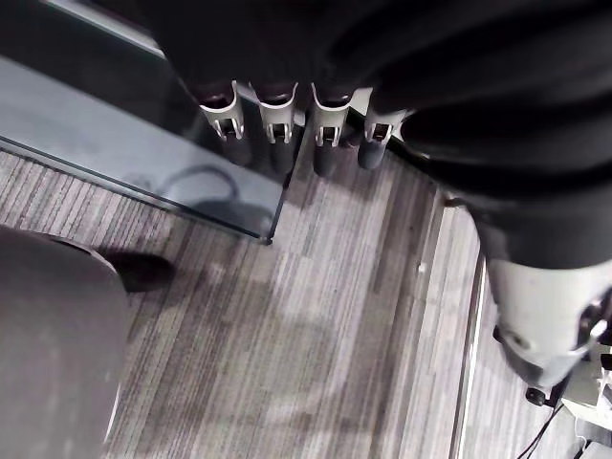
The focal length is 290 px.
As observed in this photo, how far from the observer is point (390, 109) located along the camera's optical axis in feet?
0.245

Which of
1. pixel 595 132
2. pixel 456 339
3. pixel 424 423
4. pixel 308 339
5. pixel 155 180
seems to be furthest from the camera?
pixel 456 339

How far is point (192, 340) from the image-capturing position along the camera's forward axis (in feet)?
1.863

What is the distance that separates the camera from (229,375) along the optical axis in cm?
59.5

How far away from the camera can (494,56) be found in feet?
0.163

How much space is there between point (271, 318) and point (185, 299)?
18.4 centimetres

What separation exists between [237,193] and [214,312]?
258 mm

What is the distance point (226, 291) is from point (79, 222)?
0.909 feet

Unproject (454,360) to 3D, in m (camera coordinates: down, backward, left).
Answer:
(0.378, -0.907, -0.433)

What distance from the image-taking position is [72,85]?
0.392 metres

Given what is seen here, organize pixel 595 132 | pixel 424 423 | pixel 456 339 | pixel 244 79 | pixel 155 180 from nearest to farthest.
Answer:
pixel 595 132 → pixel 244 79 → pixel 155 180 → pixel 424 423 → pixel 456 339

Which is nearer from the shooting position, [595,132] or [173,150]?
[595,132]

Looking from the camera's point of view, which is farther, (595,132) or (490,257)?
(490,257)

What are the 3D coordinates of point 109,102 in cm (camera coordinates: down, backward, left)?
(-19.1, -41.0, 29.0)

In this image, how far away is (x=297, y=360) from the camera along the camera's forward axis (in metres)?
0.665

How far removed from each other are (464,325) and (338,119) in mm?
993

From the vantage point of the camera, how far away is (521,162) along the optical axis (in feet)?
0.200

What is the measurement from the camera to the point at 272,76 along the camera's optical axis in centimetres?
7.7

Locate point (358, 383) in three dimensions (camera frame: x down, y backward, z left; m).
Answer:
(0.368, -0.737, -0.108)

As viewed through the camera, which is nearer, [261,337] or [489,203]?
[489,203]

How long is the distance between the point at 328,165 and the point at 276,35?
106 millimetres

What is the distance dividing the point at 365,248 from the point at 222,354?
1.416 ft

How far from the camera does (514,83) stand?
51mm
